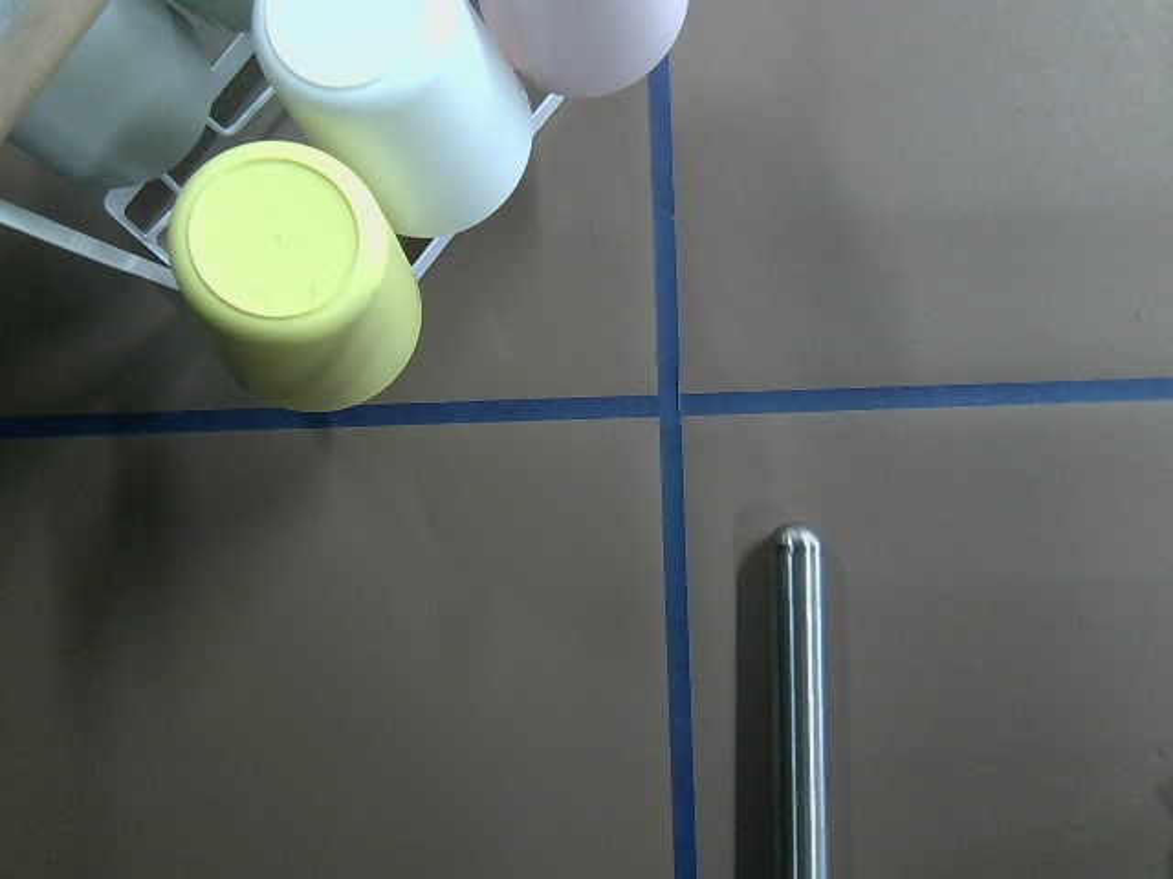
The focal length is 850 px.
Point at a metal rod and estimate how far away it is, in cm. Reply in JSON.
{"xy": [800, 751], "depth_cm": 35.6}
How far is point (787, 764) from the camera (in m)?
0.36
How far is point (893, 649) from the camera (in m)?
0.37
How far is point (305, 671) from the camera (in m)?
0.38
